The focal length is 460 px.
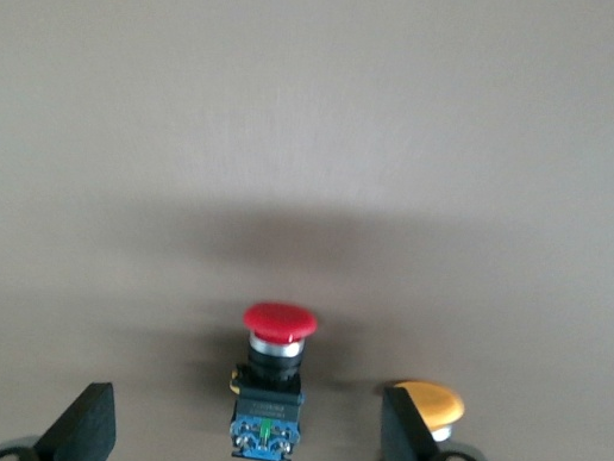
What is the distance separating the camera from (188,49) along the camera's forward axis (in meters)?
0.224

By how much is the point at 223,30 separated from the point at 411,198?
125 mm

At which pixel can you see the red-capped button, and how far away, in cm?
(280,323), 21.6 cm

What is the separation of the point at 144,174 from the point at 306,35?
4.20 inches

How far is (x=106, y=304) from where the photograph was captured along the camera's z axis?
24.1 centimetres

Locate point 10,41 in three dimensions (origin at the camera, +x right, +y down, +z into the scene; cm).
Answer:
(-14.9, -9.5, 22.2)

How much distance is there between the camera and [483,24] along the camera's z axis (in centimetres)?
22.5

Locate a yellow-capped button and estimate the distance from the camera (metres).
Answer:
[431,404], 0.230 metres

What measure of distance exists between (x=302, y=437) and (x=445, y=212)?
0.472ft

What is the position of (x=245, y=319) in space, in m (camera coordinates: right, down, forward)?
(-0.029, 0.042, 0.217)

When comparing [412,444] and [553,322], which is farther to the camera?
[553,322]

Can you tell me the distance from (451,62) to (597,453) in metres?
0.222

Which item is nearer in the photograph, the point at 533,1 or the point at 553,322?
the point at 533,1

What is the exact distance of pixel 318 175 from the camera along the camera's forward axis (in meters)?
0.234

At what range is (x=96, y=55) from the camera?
224 millimetres

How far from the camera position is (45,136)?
0.750ft

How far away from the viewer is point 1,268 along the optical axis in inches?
9.35

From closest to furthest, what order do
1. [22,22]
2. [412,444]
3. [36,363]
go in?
[412,444], [22,22], [36,363]

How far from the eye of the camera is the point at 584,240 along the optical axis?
24.0cm
